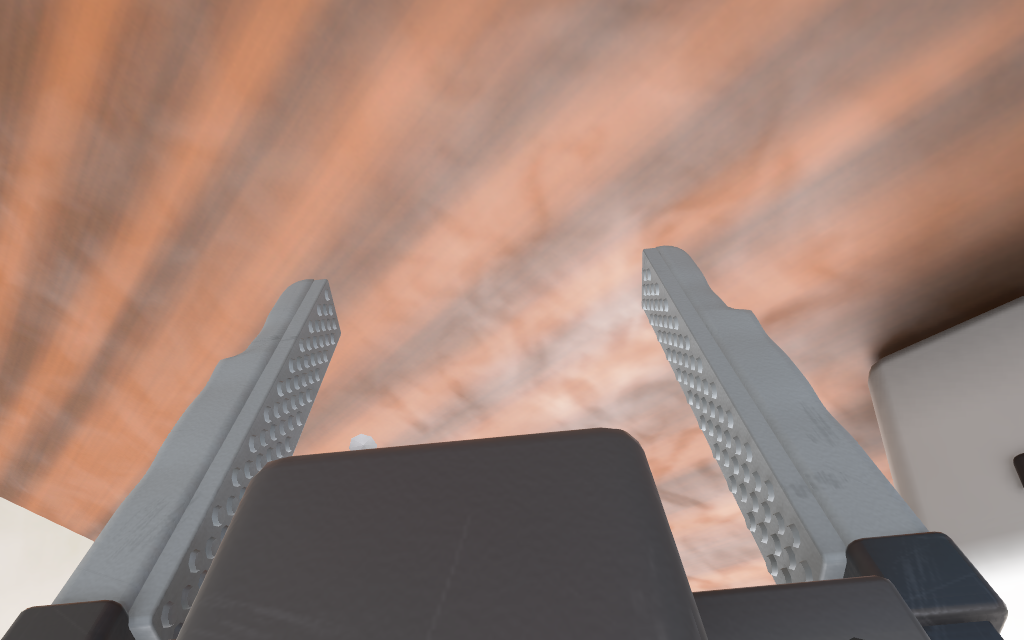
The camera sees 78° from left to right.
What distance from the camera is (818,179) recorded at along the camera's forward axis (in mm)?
195

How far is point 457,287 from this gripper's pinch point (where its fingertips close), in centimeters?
9.0

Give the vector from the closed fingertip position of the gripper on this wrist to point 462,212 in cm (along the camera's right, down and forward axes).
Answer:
(-1.2, -3.2, 6.3)

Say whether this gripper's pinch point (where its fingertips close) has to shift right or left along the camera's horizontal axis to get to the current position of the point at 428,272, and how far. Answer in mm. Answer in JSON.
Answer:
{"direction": "left", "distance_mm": 27}

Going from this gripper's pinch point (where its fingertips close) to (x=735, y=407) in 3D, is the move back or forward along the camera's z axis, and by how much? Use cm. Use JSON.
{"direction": "back", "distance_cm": 6.5}

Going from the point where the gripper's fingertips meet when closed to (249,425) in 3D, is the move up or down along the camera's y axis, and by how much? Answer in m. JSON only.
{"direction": "down", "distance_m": 0.026}

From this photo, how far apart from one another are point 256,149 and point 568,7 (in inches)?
4.88

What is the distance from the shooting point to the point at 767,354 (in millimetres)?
114

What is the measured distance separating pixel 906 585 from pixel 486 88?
0.170 metres

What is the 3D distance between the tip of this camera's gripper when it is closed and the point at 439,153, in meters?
0.071

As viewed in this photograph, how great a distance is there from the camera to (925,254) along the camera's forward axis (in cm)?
20.5

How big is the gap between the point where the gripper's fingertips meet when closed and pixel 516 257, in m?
0.074

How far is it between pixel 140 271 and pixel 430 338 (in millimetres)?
138

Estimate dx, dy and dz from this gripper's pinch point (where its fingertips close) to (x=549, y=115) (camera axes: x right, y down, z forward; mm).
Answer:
(18, -57, 31)

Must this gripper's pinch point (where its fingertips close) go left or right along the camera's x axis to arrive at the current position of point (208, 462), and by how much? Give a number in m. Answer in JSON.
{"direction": "left", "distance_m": 0.042}

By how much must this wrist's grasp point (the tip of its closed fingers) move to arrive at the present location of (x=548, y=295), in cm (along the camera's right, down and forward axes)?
(2.1, -0.2, 8.1)

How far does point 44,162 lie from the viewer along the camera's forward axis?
0.257 metres

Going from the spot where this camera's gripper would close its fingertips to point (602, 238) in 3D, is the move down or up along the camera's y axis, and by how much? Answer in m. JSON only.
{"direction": "up", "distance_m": 0.022}

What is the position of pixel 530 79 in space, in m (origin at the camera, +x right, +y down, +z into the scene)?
(0.006, -0.073, 0.193)

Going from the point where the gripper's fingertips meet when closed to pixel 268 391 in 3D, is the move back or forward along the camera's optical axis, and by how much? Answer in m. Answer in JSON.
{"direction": "back", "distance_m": 0.049}
